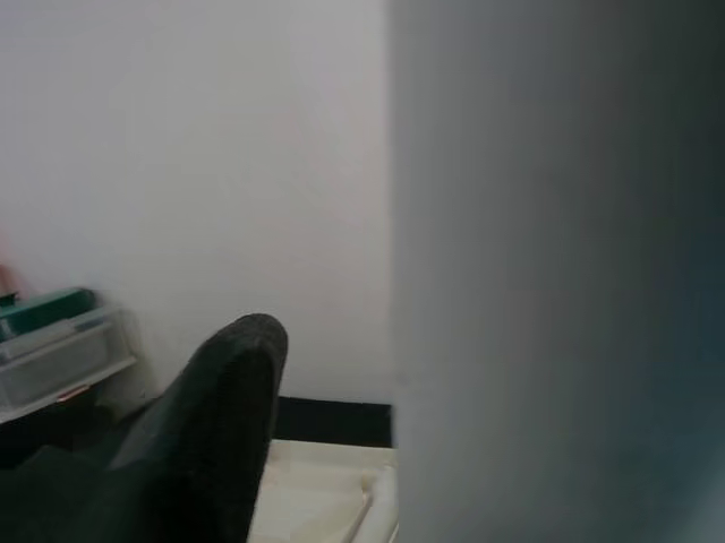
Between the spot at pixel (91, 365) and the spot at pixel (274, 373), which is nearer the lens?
The spot at pixel (274, 373)
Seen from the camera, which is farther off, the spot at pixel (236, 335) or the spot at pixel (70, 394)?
The spot at pixel (70, 394)
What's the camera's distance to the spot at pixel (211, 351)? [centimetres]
~7.9 cm
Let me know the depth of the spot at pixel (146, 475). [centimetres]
~6.5 cm
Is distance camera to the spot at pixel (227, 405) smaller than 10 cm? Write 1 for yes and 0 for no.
1
